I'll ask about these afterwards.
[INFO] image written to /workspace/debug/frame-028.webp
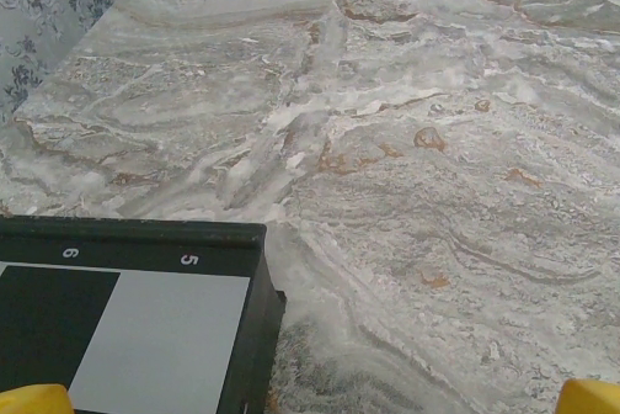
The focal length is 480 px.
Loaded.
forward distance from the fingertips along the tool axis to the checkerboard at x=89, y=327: 1.5 inches
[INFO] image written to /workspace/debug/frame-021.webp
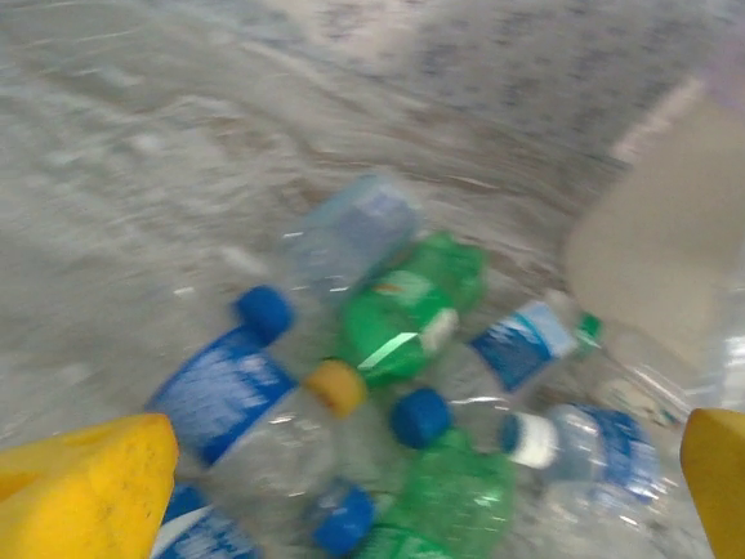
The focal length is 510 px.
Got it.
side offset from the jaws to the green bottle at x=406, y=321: Left: 0.4 inches
